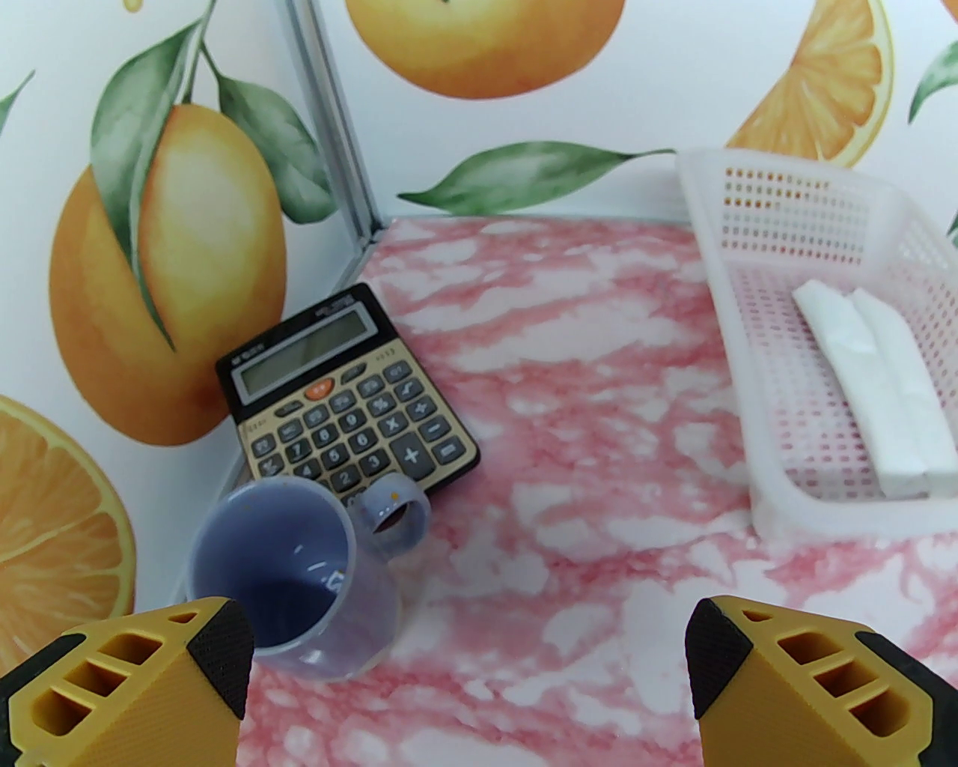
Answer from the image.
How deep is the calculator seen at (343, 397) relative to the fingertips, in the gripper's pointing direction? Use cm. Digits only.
25.2

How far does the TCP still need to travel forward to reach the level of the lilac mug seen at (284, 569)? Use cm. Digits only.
12.5

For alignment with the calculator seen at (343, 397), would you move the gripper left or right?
left

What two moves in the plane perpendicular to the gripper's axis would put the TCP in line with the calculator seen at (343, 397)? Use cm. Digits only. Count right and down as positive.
[-7.0, 8.5]

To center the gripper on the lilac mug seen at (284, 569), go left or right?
left

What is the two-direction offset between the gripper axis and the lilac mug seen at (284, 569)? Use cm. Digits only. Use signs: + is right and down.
[-9.1, 12.6]

